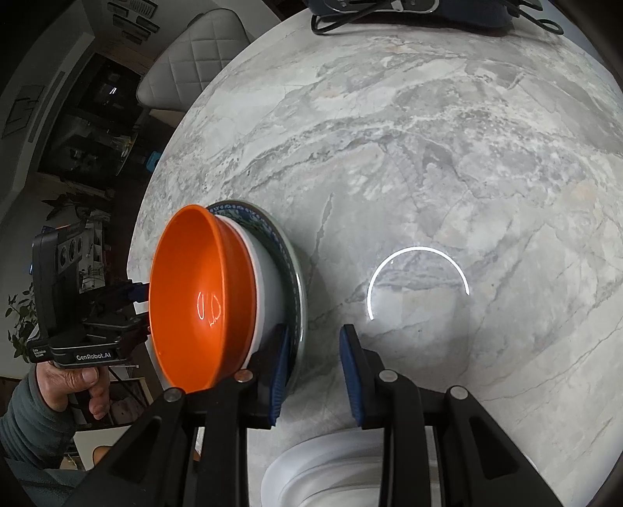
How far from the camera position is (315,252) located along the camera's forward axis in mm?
167

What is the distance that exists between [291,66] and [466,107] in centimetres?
22.3

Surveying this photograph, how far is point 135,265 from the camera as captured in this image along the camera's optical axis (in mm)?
341

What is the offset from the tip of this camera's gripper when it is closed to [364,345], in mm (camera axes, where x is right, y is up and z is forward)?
(31, -10, 12)

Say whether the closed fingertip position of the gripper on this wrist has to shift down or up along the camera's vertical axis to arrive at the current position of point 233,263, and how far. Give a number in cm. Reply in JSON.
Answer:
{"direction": "up", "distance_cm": 4.0}

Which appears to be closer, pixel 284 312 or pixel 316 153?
pixel 284 312

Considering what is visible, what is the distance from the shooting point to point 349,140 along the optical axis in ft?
0.55

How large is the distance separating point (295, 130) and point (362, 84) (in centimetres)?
8.0

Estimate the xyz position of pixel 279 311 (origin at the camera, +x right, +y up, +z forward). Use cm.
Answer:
(-1.6, -2.0, 11.7)

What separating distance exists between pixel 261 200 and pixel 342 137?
8.8 cm

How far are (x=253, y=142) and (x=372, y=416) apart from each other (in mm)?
255

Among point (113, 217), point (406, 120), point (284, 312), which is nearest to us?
point (284, 312)

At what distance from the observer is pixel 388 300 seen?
0.14m

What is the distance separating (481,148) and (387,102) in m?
0.09

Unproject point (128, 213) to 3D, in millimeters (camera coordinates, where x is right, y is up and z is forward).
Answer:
(-2574, 798, 2551)

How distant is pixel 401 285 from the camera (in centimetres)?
13.6

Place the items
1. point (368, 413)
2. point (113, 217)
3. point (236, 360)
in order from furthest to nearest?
point (113, 217) > point (236, 360) > point (368, 413)

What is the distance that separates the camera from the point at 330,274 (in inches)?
6.28

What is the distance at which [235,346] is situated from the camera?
96 millimetres

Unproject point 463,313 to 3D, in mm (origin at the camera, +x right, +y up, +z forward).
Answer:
(86, -24, 115)

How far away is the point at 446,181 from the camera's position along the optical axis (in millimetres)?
129

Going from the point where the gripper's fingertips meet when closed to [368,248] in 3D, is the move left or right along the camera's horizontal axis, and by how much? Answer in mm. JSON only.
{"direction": "right", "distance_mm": 34}

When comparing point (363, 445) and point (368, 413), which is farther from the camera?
point (363, 445)

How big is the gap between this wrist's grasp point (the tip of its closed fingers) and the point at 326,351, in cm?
3.0

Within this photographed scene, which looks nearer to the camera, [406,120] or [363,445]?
[363,445]

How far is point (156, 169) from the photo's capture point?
368 mm

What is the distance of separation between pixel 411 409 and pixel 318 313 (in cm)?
10.5
